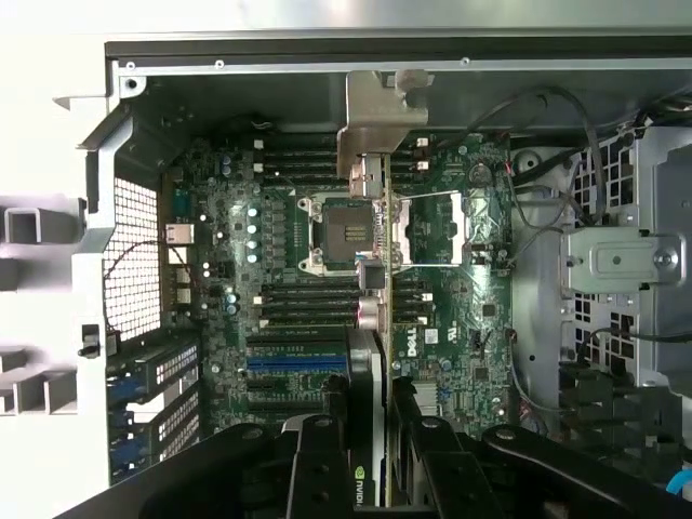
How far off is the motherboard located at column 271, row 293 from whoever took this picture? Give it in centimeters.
38.7 centimeters.

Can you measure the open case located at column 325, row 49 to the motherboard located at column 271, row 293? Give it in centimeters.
21.6 centimeters.

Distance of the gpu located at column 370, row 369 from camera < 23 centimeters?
Yes.

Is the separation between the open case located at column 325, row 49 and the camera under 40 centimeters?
Yes.

